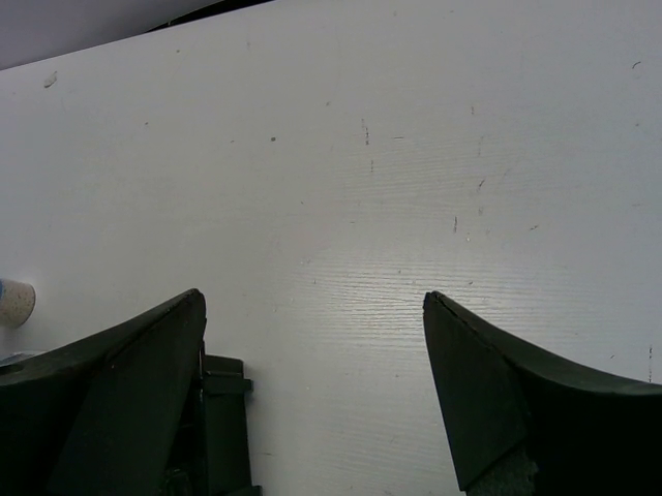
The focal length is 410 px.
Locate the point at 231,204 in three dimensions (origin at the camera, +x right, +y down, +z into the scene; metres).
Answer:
(-0.112, -0.056, 0.454)

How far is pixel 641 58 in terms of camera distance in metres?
0.349

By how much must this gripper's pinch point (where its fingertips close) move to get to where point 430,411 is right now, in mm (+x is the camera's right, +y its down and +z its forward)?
(85, 109, 172)

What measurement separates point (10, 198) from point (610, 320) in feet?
2.508

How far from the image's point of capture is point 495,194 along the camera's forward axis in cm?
35.6

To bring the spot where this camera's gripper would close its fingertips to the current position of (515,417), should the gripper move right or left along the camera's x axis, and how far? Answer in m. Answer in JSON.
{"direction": "right", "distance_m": 0.042}

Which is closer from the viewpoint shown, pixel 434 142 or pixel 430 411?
pixel 430 411

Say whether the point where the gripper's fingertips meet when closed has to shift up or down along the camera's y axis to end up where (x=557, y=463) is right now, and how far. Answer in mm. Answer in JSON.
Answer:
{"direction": "down", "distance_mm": 18}

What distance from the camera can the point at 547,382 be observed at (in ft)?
0.222

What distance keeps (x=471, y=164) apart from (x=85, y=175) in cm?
50.6

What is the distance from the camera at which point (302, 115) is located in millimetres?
458

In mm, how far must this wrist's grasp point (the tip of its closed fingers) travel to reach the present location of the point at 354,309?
223

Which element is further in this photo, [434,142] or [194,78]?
[194,78]

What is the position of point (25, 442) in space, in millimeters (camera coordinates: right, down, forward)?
(-47, 29, 62)

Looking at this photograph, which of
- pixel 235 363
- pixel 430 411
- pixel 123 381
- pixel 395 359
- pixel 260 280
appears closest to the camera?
pixel 123 381

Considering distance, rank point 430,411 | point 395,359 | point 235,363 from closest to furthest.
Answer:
point 430,411 → point 395,359 → point 235,363

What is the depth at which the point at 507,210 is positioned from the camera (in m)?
0.349

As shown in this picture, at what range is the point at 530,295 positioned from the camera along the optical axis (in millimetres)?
322

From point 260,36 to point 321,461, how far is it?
19.66 inches

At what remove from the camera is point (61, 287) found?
0.506 meters

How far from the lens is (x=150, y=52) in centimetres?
59.2

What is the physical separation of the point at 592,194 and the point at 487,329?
0.292 meters

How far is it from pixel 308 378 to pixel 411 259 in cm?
14.1

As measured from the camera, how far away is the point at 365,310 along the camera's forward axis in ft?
1.197

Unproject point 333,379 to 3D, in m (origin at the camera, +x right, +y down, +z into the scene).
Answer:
(0.002, 0.110, 0.355)

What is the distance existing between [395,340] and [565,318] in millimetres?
133

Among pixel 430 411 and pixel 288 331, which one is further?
pixel 288 331
